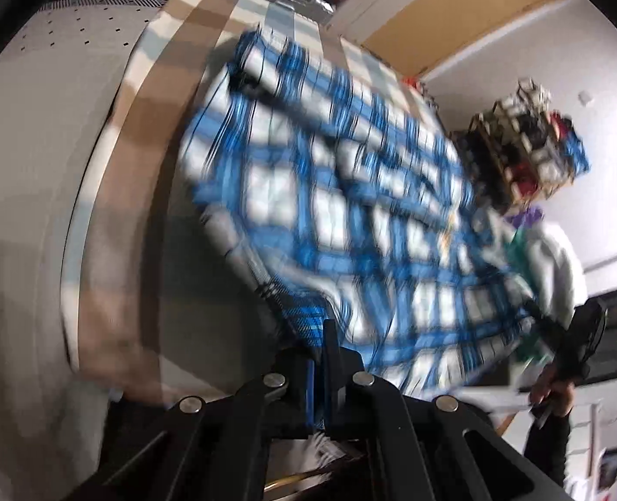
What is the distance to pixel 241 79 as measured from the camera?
0.700 ft

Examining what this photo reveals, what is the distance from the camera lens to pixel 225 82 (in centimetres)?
19.8

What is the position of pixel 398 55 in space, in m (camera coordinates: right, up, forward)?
(0.687, 1.534, 1.614)

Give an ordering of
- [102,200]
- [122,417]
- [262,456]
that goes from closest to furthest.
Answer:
[262,456]
[122,417]
[102,200]

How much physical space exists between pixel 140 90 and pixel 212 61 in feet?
0.33

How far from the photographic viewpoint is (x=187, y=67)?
21.1 centimetres

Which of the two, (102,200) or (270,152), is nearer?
(102,200)

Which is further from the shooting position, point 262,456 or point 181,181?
point 181,181

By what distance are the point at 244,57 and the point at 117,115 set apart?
0.13 meters

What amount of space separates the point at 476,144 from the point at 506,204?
1.415 feet

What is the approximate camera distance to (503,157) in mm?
1175

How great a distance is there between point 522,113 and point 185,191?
1667 mm

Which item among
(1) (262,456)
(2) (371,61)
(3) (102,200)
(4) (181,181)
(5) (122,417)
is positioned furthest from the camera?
(2) (371,61)

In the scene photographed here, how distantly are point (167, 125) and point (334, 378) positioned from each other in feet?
0.73

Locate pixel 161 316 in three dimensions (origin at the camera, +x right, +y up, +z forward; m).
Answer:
(-0.092, -0.040, 0.147)

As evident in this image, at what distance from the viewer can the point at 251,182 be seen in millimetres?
191

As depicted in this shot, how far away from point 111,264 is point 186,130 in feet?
0.41

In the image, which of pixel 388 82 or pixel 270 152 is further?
pixel 388 82

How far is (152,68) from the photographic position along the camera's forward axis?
184mm

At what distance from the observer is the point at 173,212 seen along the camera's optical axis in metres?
0.17

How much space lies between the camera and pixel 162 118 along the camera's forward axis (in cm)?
18.5

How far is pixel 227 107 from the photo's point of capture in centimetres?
18.9

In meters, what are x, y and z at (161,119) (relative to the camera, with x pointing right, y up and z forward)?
(-0.124, 0.111, 0.184)
